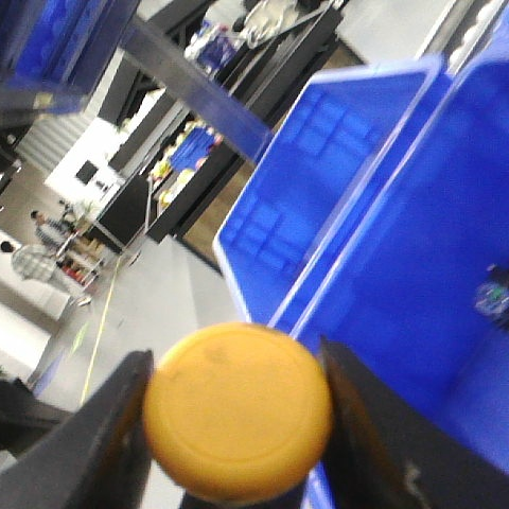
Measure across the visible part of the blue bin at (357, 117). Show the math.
True span: about 32.5 cm
Edges: (236, 301), (391, 64)
Apparent span = sqrt((391 - 236)^2 + (301 - 64)^2) = 283 px
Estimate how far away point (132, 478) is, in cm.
9.4
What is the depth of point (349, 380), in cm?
9.4
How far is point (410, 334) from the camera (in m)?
0.47
